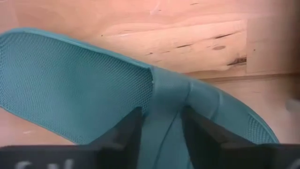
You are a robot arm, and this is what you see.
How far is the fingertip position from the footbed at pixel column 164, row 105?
About 4 millimeters.

